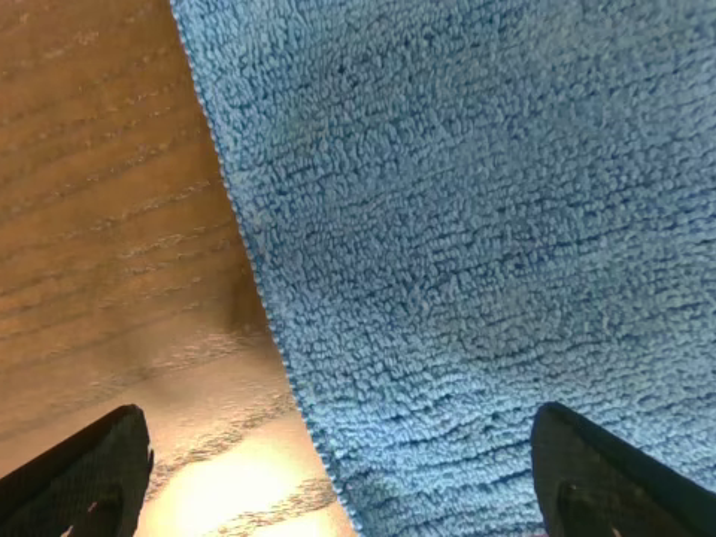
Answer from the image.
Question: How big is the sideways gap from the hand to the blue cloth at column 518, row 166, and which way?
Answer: 0.04 meters right

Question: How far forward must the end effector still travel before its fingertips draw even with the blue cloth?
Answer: 0.04 meters

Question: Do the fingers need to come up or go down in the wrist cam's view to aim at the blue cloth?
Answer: up

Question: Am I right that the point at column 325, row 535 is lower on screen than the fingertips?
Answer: yes

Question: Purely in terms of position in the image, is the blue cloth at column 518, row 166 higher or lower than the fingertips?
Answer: higher

